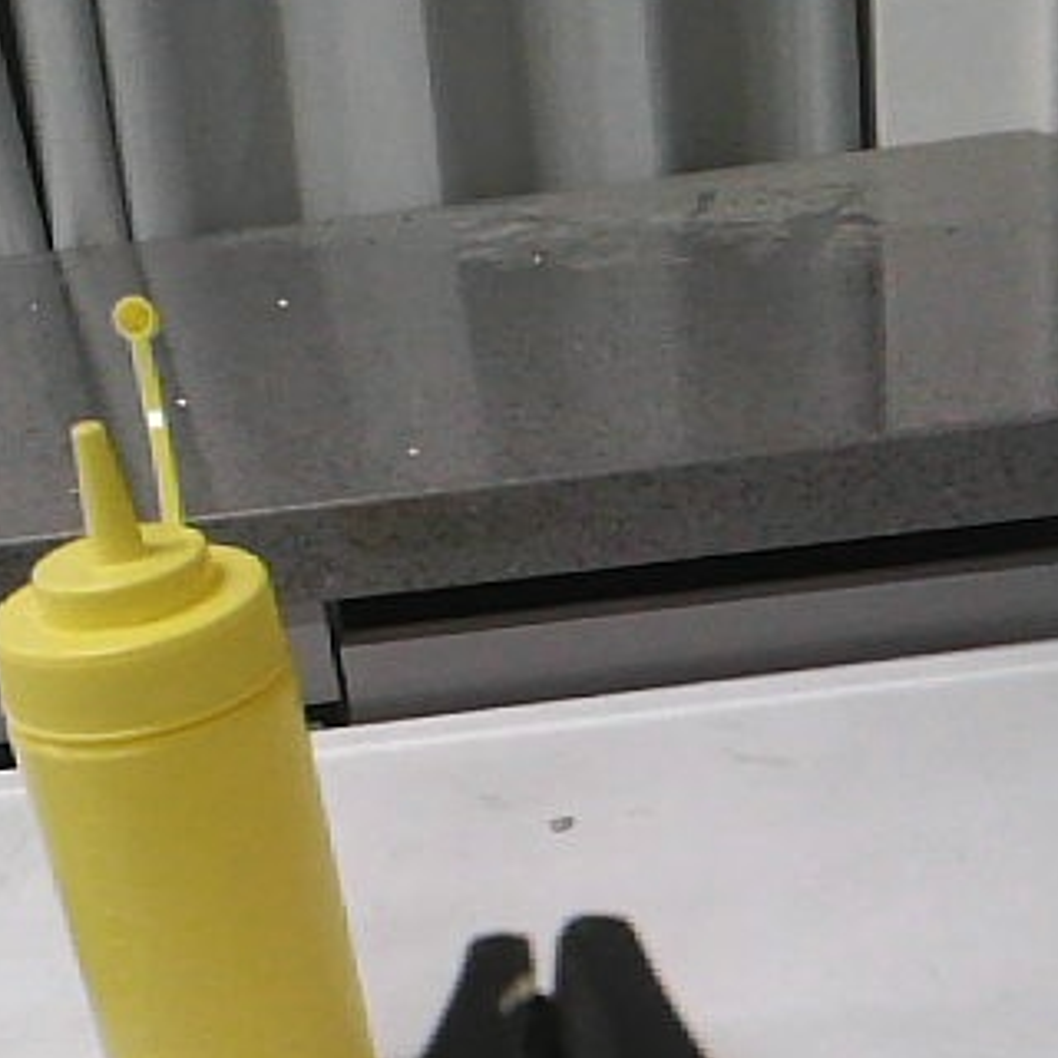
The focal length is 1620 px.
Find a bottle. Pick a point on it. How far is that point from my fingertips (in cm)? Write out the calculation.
Where the fingertips would meet: pixel (587, 1050), depth: about 11.7 cm
Bottle: pixel (140, 656), depth: about 32.8 cm
Ahead = object depth - fingertip depth = 32.8 - 11.7 = 21.1 cm
Right of the fingertips: about -8.4 cm
Down from the fingertips: about -2.1 cm
Straight-line distance = sqrt(ahead^2 + right^2 + down^2) = sqrt(21.1^2 + (-8.4)^2 + (-2.1)^2) = 22.8 cm
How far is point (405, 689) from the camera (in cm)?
64.7
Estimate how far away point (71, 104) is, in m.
1.12
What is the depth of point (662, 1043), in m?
0.09
